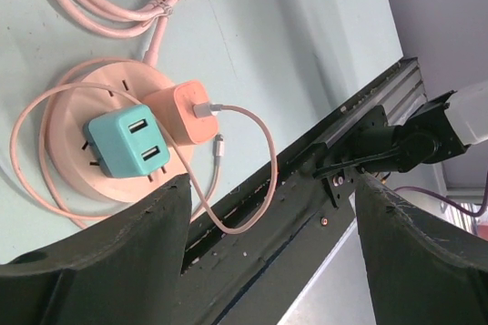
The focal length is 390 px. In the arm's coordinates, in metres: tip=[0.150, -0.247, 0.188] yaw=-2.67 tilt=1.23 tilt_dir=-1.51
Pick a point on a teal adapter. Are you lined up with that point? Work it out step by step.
Teal adapter: pixel (125, 138)
Spot straight below the gripper: (86, 192)
Offset right in the image: about -0.002 m
Offset up in the image: about 0.029 m
Image right, in the arm's axes = (cos(yaw), sin(yaw)) = (cos(-2.67), sin(-2.67)) = (-0.891, -0.454)
Image up, in the arm's axes = (-sin(yaw), cos(yaw)) = (0.454, -0.891)
Move = offset right * image right + offset up * image up = -0.002 * (-0.891, -0.454) + 0.029 * (0.454, -0.891) = (0.015, -0.025) m
Goal = tip + move = (0.150, -0.247) + (0.015, -0.025) = (0.165, -0.272) m
Length of the move = sqrt(0.015^2 + (-0.025)^2) = 0.029 m
Lined up (within 0.02 m)? 0.029 >= 0.02, so no
